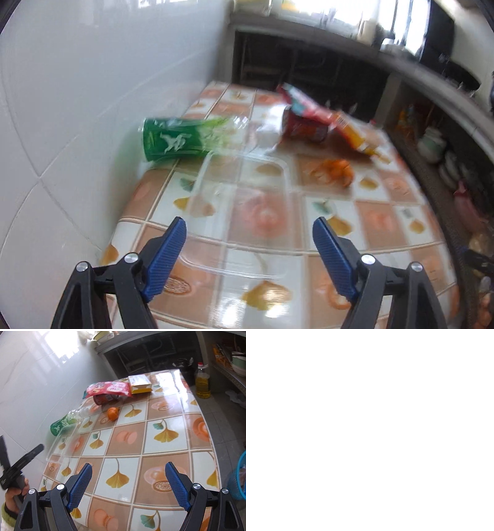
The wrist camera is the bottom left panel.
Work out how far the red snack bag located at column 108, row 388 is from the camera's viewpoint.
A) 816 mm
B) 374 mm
B

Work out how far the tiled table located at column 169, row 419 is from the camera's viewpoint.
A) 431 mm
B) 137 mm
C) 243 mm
C

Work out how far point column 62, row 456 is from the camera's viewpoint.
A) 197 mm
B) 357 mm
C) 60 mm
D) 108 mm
B

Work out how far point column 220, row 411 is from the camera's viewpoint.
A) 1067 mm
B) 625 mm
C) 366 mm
B

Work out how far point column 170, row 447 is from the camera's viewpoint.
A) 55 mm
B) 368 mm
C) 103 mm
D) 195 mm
D

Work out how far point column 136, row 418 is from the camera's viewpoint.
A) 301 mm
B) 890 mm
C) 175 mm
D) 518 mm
A

